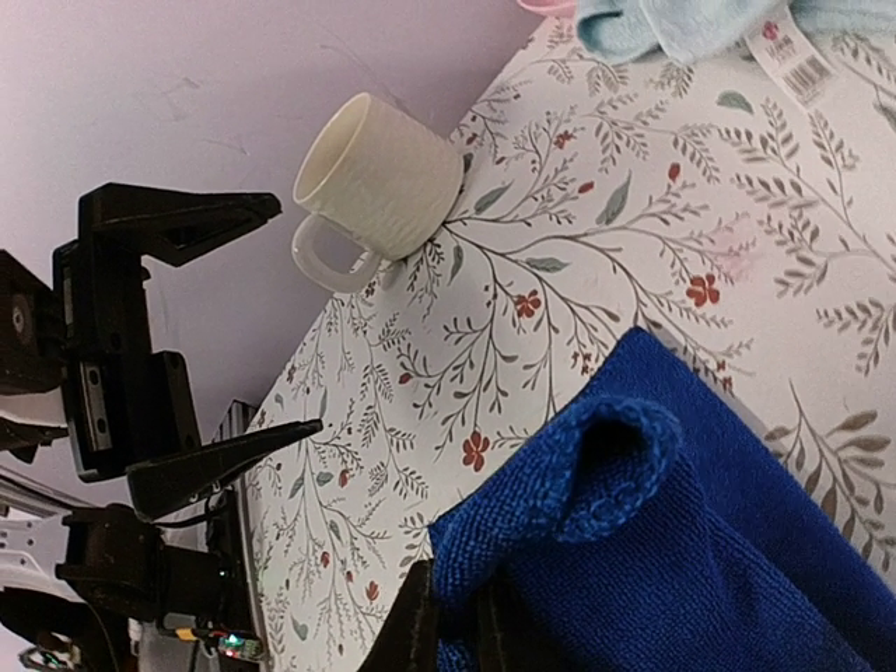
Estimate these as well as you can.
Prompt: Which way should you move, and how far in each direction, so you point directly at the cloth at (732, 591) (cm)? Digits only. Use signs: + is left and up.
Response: (-7.4, -1.8)

